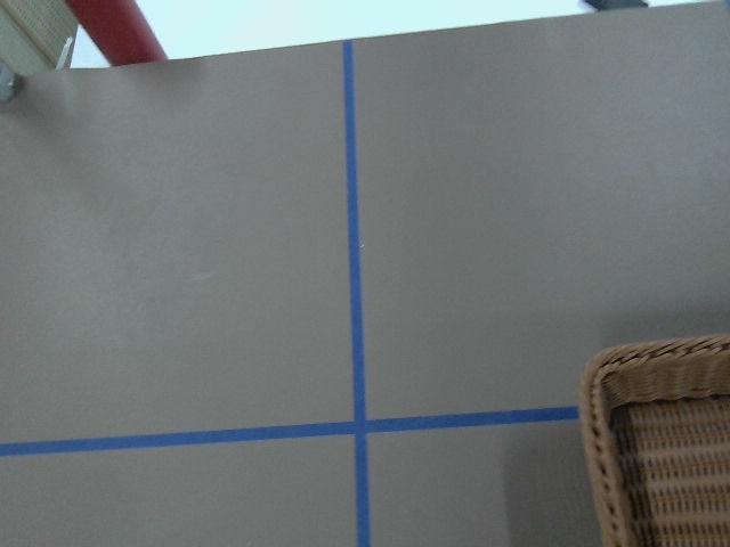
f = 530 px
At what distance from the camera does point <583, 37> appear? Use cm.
56 centimeters
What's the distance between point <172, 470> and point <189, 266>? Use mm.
174 millimeters
